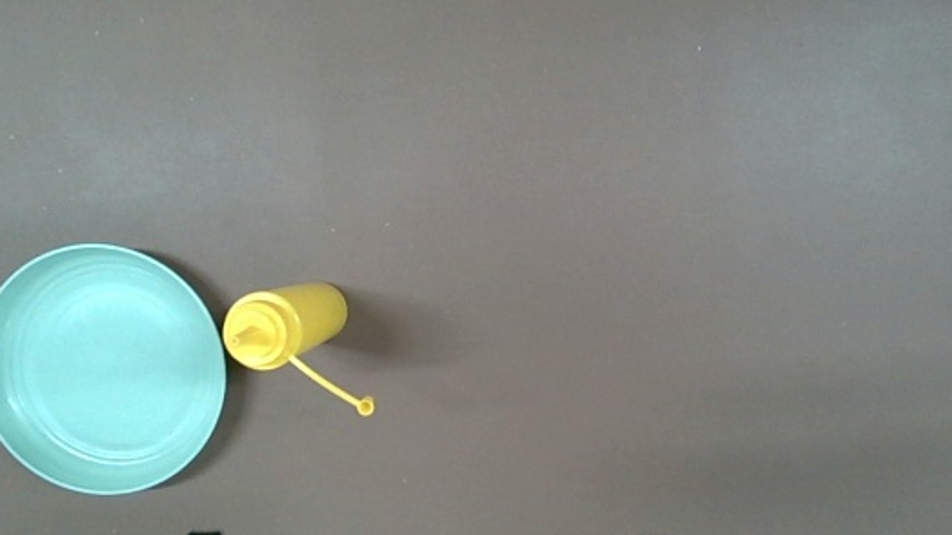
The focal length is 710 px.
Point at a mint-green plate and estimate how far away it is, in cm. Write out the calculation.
Position in the image: (101, 355)
Endpoints: (100, 244), (100, 494)
Size in the image = 494 - 244 = 250 px
True size ~ 19.8 cm
Depth = focal length * true size / size in the image = 710 * 19.8 / 250 = 56.2 cm
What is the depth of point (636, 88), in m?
0.54
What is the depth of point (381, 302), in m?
0.56
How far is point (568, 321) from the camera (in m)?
0.56
